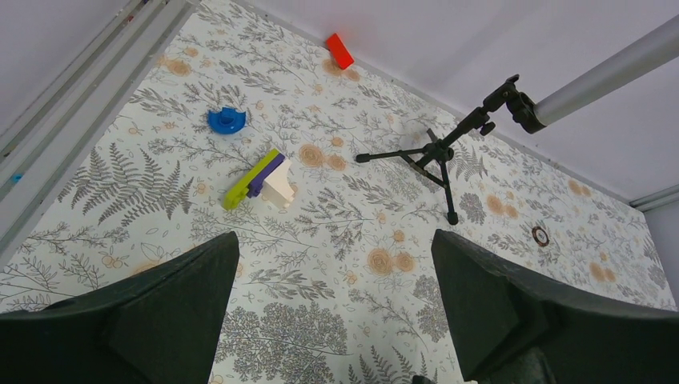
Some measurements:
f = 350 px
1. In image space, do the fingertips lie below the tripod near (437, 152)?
Yes.
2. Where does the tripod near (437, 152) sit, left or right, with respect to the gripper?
Going by the photo, right.
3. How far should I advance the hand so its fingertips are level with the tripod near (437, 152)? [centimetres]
About 30.6 cm, forward only.
